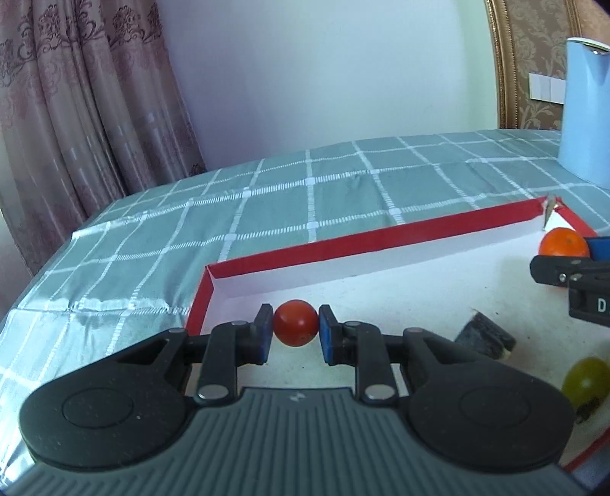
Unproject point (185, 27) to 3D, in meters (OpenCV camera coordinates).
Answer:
(-0.461, -0.887, 0.859)

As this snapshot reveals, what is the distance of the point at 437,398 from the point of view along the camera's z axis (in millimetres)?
54

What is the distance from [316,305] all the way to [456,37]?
1019 mm

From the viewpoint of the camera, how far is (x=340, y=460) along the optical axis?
4.1 centimetres

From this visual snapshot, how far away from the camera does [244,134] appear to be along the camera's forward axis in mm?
1107

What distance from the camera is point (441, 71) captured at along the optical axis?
2.494 feet

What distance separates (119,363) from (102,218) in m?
0.576

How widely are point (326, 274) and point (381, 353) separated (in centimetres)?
13.8

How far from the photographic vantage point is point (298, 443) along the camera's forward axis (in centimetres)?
4.6

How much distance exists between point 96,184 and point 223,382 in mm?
880

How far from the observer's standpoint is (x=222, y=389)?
6.2 cm

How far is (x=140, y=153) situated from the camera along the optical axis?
85.5 centimetres

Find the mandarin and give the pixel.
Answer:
(563,242)

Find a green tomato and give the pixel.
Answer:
(585, 380)

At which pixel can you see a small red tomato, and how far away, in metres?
[296, 322], 0.132 metres

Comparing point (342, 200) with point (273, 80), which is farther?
point (273, 80)

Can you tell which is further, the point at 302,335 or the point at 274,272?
the point at 274,272

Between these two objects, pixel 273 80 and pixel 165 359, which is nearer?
pixel 165 359

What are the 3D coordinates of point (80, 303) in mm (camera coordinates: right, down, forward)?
(-257, 73, 259)

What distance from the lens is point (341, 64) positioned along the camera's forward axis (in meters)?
0.854

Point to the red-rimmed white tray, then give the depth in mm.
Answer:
(343, 248), 210 mm
